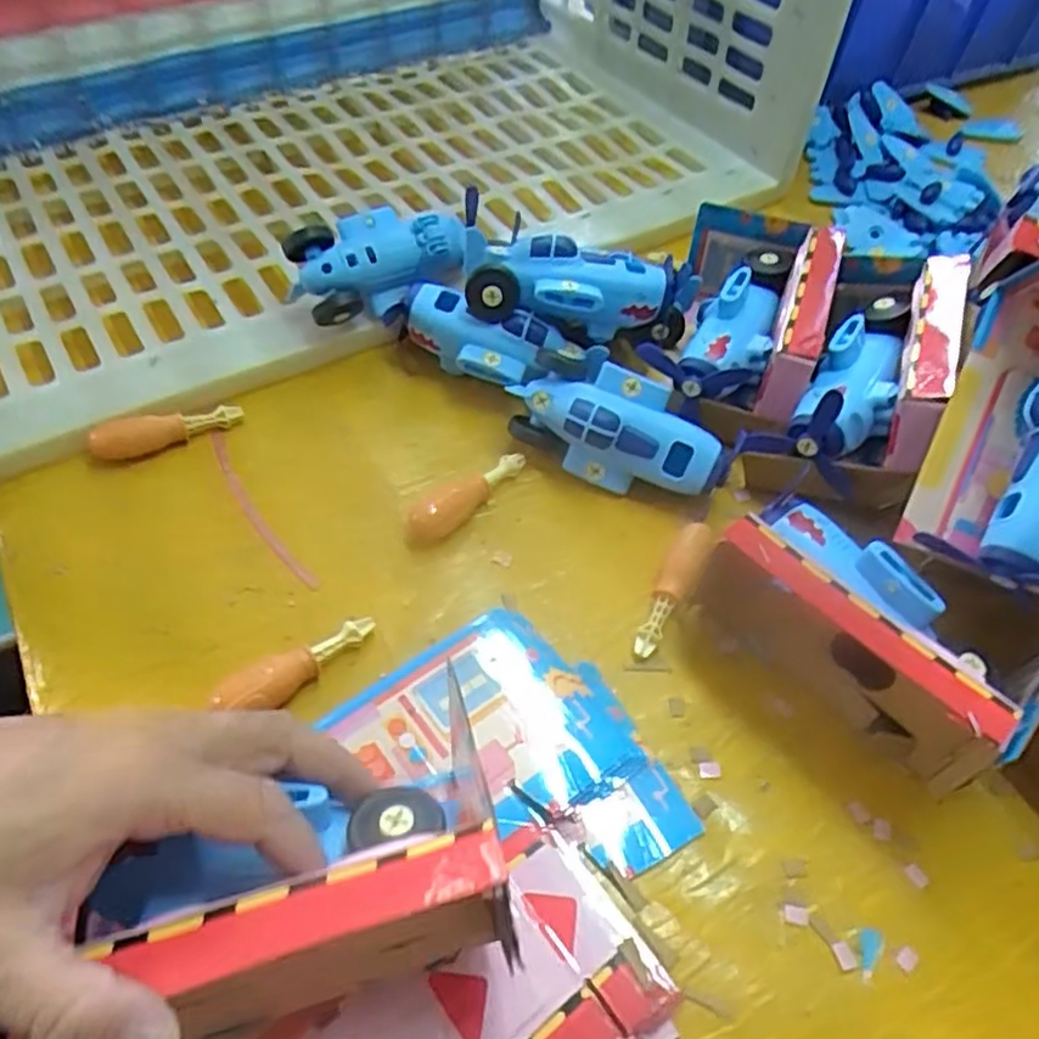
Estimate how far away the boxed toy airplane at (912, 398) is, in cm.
51.0
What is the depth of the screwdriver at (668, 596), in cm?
46.4
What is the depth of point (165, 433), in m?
0.512
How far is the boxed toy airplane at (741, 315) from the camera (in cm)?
56.2
